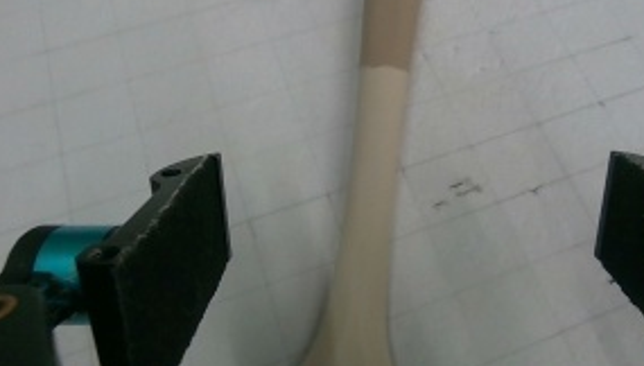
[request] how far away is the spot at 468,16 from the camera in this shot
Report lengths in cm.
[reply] 16.7 cm
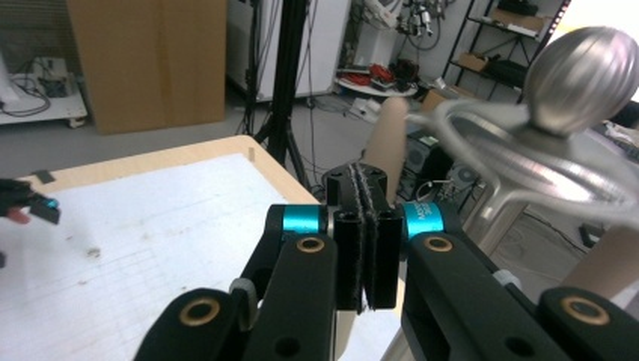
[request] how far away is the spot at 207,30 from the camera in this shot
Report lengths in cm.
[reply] 181.4 cm
